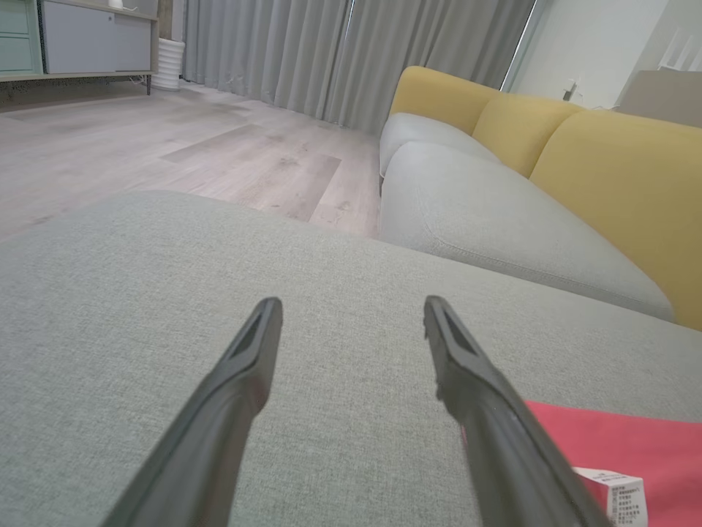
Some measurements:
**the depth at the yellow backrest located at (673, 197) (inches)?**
32.5 in.

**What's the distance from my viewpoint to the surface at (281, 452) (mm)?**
192 mm.

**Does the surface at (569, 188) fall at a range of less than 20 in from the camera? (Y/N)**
N.

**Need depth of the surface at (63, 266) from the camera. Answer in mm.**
285 mm.

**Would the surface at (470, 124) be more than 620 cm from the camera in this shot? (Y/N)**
N.

